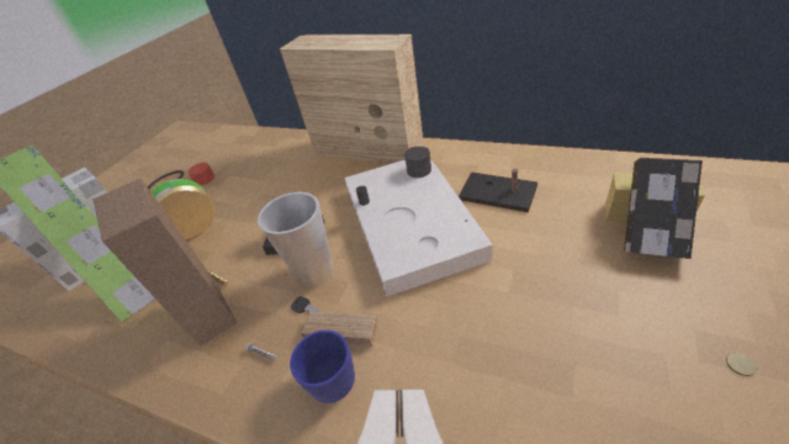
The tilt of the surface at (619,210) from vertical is 0 deg.
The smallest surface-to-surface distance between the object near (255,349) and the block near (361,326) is 1.2 inches.
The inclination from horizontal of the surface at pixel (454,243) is 0 deg.
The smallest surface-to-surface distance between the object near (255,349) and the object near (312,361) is 1.6 inches.
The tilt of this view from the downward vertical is 48 deg.
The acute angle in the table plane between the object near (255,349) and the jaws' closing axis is 27 deg.
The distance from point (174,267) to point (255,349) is 4.7 inches.
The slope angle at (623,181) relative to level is 0 deg.
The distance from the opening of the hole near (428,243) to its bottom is 0.2 inches.
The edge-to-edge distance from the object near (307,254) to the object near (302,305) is 0.6 inches.
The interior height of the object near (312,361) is 1.7 inches.
